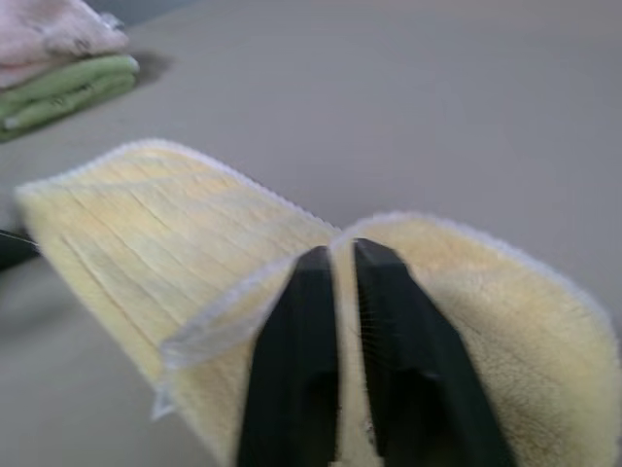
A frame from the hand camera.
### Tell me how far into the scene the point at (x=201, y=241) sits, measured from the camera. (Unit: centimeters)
22.6 cm

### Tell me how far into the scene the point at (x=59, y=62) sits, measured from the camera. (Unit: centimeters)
40.0 cm

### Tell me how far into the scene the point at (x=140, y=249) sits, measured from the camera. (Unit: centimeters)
23.0 cm

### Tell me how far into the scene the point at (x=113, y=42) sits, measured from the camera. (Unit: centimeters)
43.8 cm

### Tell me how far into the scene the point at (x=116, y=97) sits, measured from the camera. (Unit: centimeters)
43.2 cm

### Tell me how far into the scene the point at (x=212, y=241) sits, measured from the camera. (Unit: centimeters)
22.5 cm

